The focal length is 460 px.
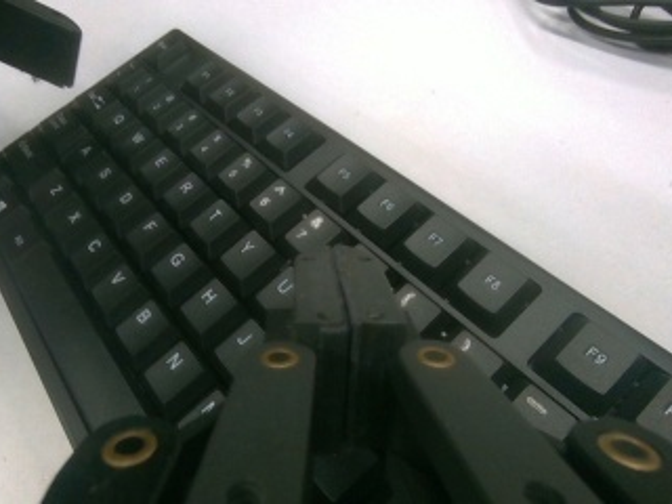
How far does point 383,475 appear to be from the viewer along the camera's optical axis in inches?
3.46

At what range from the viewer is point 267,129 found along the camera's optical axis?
0.168 meters

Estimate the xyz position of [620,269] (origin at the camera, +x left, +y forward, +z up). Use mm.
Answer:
(-84, 144, -5)

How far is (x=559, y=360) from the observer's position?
11.1cm

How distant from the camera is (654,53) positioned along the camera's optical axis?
0.621ft

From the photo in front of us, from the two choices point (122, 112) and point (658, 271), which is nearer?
point (658, 271)

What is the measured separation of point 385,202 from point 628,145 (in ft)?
0.304

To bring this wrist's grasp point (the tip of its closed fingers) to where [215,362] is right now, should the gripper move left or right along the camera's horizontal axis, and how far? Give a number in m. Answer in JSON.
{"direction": "left", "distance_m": 0.031}

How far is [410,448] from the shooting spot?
7.1cm

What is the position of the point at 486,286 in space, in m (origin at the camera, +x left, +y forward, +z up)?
(-0.039, 0.123, -0.009)

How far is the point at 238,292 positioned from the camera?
5.31 inches

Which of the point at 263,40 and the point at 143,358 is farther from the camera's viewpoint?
the point at 263,40

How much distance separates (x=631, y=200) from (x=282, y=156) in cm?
11.4

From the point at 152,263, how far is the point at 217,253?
0.022 m

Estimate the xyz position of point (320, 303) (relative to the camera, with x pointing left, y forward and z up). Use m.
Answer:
(0.003, 0.084, -0.010)

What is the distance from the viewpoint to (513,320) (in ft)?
0.394

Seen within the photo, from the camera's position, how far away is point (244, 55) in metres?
0.224

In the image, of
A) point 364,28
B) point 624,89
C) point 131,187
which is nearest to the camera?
point 131,187

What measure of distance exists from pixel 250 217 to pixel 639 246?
4.73 inches

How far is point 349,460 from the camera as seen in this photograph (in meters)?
0.089

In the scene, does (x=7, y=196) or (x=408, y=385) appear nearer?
(x=408, y=385)

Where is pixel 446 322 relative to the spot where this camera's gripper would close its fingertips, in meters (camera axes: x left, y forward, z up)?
(-0.031, 0.010, -0.010)

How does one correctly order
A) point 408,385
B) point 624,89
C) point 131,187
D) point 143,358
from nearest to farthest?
point 408,385 → point 143,358 → point 131,187 → point 624,89

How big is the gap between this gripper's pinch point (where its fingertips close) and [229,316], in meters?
0.034

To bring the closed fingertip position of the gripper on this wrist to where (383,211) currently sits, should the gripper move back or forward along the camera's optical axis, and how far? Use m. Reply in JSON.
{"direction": "forward", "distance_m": 0.026}

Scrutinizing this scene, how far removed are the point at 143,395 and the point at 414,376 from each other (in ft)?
0.293

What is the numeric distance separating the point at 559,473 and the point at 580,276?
0.351 feet
